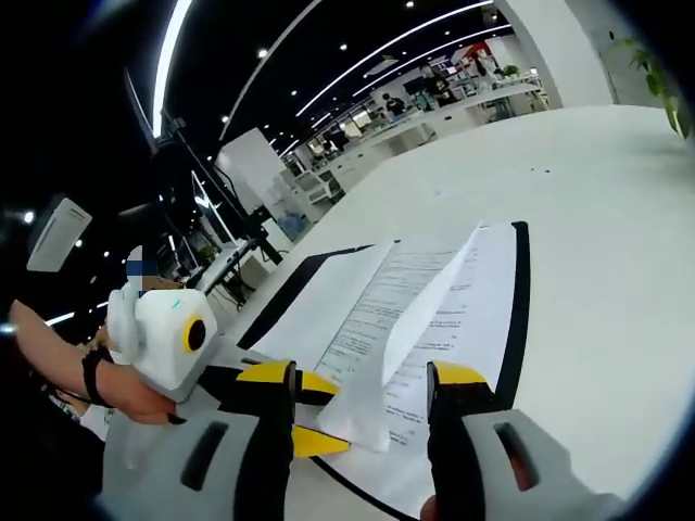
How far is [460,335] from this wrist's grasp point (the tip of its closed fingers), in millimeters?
95

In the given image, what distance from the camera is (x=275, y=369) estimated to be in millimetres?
89

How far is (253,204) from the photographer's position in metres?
4.306

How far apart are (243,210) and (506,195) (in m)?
0.738

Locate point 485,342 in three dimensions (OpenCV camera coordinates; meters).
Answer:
(0.101, 0.060, 0.152)

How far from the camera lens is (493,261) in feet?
0.690

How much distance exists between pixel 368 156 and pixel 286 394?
2.693m

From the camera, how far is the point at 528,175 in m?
0.285

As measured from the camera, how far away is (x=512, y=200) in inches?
10.66

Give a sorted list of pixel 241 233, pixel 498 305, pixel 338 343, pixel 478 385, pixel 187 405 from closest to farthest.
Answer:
pixel 478 385, pixel 187 405, pixel 498 305, pixel 338 343, pixel 241 233

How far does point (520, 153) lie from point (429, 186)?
0.768 ft

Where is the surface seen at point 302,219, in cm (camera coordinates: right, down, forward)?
(-100.1, -85.4, 413.3)

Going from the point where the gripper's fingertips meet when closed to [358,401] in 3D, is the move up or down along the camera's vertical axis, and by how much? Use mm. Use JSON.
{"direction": "down", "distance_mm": 54}

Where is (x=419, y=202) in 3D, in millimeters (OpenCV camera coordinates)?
(129, -129, 443)

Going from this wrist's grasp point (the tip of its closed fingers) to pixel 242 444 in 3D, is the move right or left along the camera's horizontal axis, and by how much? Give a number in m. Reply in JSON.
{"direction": "left", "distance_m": 0.035}

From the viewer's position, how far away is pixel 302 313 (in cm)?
36.1

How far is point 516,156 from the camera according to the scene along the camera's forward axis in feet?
1.170

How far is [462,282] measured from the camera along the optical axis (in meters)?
0.216

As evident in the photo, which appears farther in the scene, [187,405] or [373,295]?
[373,295]

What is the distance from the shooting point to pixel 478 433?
5.1cm

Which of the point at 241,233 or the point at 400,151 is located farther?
the point at 400,151

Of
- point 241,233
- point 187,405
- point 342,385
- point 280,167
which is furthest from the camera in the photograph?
point 280,167

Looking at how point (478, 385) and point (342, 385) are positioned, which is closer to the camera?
point (478, 385)

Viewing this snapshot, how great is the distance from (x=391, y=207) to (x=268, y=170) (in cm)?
459.5

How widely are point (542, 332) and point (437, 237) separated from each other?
7.65 inches

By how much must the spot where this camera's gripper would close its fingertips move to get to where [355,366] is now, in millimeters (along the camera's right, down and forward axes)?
(-5, 37, 84)

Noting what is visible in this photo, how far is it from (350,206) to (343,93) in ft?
19.296
